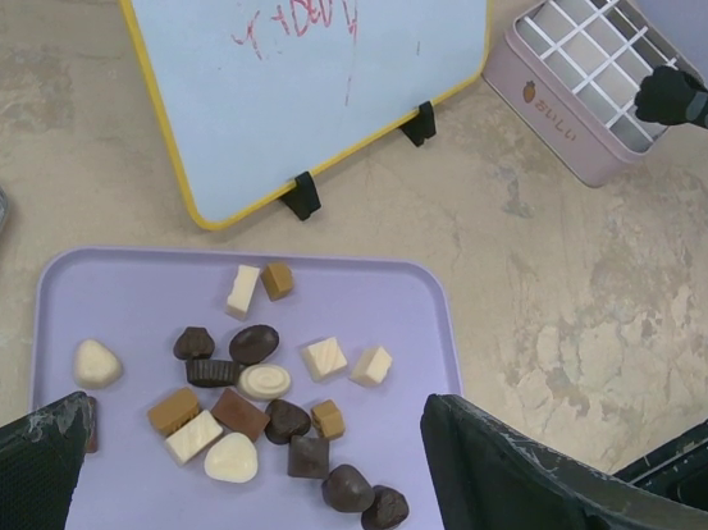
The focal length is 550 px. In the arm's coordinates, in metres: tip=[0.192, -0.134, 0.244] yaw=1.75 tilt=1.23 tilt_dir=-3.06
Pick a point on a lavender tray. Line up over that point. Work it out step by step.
Lavender tray: pixel (170, 528)
Going straight down, the gripper lands at: (191, 480)
Offset right in the picture: about -0.010 m
Offset up in the picture: about -0.029 m
Picture right, in the arm's axes = (cos(yaw), sin(yaw)) = (cos(1.75), sin(1.75)) = (-0.178, 0.984)
Picture up, in the arm's axes = (-sin(yaw), cos(yaw)) = (-0.984, -0.178)
Move = offset right * picture right + offset up * picture up = -0.010 * (-0.178, 0.984) + (-0.029) * (-0.984, -0.178) = (0.030, -0.005) m
Goal = tip + move = (0.192, -0.134) + (0.030, -0.005) = (0.222, -0.139) m
Length of the move = sqrt(0.030^2 + (-0.005)^2) = 0.030 m
Lined up to begin with (within 0.02 m)? 0.030 >= 0.02, so no
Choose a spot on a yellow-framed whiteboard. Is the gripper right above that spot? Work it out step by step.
Yellow-framed whiteboard: pixel (287, 80)
Going straight down, the gripper lands at: (191, 480)
Offset right in the picture: about 0.040 m
Offset up in the picture: about 0.261 m
Picture right, in the arm's axes = (cos(yaw), sin(yaw)) = (cos(1.75), sin(1.75)) = (-0.178, 0.984)
Picture up, in the arm's axes = (-sin(yaw), cos(yaw)) = (-0.984, -0.178)
Move = offset right * picture right + offset up * picture up = 0.040 * (-0.178, 0.984) + 0.261 * (-0.984, -0.178) = (-0.264, -0.007) m
Goal = tip + move = (0.192, -0.134) + (-0.264, -0.007) = (-0.072, -0.141) m
Length of the move = sqrt((-0.264)^2 + (-0.007)^2) = 0.264 m
Lined up (within 0.02 m)? 0.264 >= 0.02, so no
